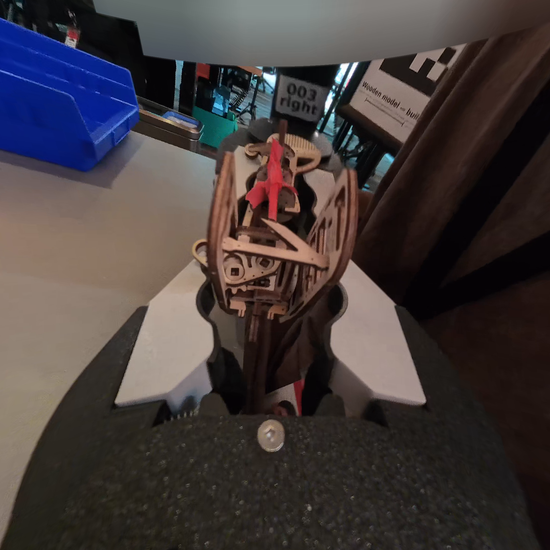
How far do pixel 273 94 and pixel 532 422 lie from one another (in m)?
0.28

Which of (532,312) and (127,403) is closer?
(127,403)

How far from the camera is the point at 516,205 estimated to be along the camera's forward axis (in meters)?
0.15

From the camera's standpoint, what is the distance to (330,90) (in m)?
0.18

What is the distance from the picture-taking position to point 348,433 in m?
0.05

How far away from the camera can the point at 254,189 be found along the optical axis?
0.432 ft

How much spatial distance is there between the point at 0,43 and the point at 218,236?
0.62 meters

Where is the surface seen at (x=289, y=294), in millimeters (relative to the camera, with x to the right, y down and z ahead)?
(8, 10, 124)

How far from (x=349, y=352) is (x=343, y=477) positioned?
33mm

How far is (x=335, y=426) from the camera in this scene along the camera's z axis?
51 millimetres

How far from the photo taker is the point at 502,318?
14.6cm

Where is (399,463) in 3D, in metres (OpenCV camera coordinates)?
(0.025, 0.037, 0.046)

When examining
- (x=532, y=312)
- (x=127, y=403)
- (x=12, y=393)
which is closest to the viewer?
(x=127, y=403)

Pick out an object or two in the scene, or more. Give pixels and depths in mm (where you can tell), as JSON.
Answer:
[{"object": "blue bin", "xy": [59, 104], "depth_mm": 274}, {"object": "wooden model", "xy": [276, 247]}]

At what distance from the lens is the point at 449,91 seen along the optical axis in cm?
18.6

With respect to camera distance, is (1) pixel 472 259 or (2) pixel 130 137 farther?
(2) pixel 130 137

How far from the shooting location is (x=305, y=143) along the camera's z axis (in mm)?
192

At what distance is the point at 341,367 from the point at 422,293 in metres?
0.17
